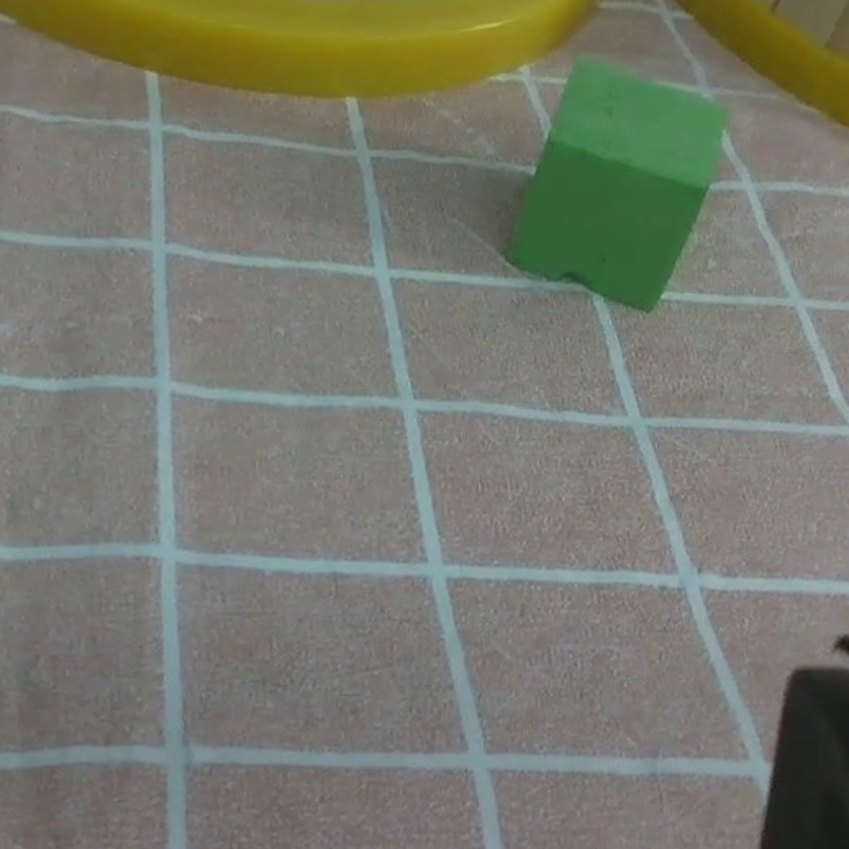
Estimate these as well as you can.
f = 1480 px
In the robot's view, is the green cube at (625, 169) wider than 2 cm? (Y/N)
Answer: Y
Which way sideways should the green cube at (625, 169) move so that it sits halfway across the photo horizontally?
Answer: Left
